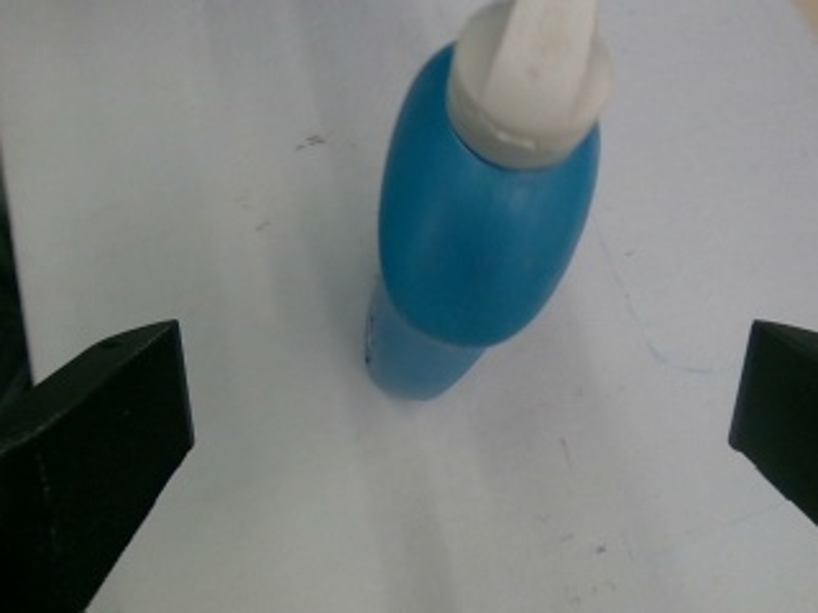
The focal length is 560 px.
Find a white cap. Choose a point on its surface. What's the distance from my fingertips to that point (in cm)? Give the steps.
Where the fingertips would meet: at (451, 338), depth ≈ 11.2 cm
White cap: at (530, 72), depth ≈ 10.0 cm
Forward = object depth - fingertip depth = 10.0 - 11.2 = -1.2 cm
Right of the fingertips ≈ 1.3 cm
Down from the fingertips ≈ -4.8 cm
Distance = √(forward² + right² + down²) = √((-1.2)² + 1.3² + (-4.8)²) = 5.1 cm
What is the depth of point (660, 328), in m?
0.298
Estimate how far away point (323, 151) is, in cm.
30.9
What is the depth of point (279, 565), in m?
0.248
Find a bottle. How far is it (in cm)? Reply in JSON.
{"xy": [489, 177], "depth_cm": 11.7}
